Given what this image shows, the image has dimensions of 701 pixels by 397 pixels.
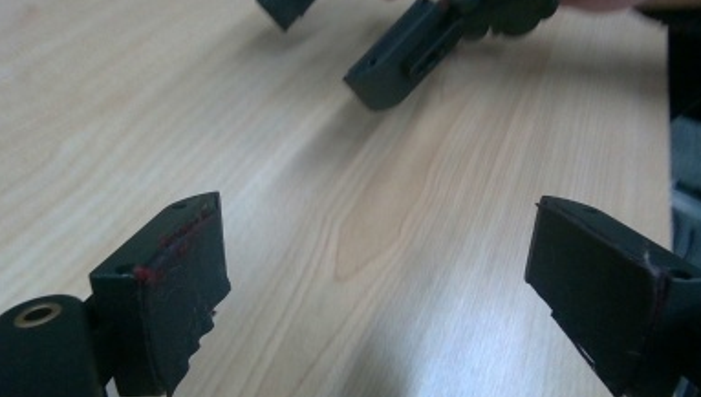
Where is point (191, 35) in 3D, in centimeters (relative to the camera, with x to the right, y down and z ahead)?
(-9.0, -9.2, 22.2)

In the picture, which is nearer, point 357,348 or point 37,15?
point 357,348

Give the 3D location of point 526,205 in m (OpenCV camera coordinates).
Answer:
(0.080, 0.003, 0.183)

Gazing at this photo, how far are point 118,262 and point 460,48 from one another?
246 mm

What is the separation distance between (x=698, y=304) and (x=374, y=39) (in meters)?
0.22

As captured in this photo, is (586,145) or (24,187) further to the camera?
(586,145)

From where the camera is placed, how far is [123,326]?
6.1cm

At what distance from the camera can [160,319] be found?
0.06 m

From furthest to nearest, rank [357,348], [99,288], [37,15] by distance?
[37,15]
[357,348]
[99,288]

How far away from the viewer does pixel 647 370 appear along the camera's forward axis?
68mm

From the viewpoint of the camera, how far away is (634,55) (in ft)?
0.93

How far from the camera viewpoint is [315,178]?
0.17m

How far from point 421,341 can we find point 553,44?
0.780ft

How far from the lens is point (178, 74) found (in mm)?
201

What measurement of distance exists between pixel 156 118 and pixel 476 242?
15.4cm

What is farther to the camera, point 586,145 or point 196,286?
point 586,145

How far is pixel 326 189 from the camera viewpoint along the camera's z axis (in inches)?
6.77

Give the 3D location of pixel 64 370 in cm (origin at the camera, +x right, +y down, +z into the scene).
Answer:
(-3.6, 2.1, 4.8)

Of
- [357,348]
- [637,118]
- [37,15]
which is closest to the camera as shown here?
[357,348]

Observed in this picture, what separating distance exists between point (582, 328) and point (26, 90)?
23.4 cm

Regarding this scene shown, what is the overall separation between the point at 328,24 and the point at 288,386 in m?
0.21

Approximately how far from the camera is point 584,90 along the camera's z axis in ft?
0.81

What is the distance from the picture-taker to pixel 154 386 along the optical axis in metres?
0.06
